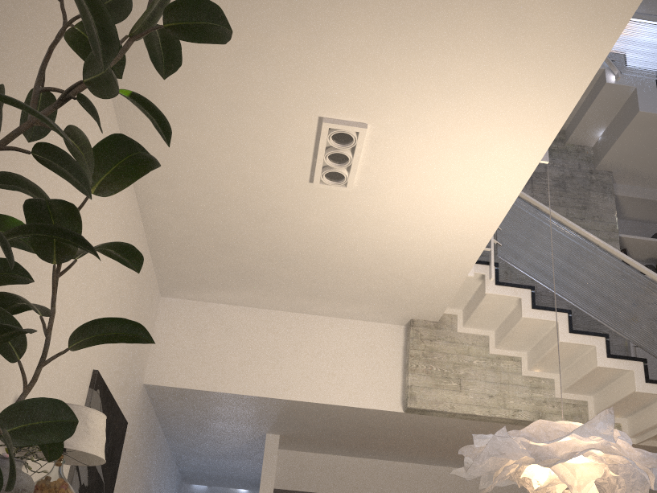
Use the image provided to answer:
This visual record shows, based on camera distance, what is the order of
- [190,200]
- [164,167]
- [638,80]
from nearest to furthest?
[164,167], [190,200], [638,80]

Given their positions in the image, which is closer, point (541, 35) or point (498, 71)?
point (541, 35)

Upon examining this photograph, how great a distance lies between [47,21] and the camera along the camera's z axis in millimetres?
2998

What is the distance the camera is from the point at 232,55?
371 centimetres

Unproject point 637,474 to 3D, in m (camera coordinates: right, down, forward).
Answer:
(1.53, 1.12, 3.42)

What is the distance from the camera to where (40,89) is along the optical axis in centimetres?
148

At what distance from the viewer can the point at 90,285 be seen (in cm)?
404

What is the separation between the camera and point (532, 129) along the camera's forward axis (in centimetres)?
400

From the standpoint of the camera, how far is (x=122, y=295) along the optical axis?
16.0ft

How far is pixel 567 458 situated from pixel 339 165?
7.14ft

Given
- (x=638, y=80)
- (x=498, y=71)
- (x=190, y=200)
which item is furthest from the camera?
(x=638, y=80)

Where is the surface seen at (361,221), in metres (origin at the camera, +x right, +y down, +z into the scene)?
(0.23, -0.17, 4.99)

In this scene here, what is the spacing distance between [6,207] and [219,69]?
1.47 m

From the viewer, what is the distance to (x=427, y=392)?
6.02 meters

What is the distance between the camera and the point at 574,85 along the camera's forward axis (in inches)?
145

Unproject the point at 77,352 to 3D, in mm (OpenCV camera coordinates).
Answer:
(-1384, 586, 3916)

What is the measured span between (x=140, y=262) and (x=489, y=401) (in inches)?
186

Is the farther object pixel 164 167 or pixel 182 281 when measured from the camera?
pixel 182 281

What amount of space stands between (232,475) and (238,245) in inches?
192

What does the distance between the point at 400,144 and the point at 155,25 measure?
8.85 feet

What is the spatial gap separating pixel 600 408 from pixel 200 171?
389 centimetres

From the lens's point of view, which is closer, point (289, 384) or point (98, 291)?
point (98, 291)

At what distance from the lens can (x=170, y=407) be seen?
6555 mm
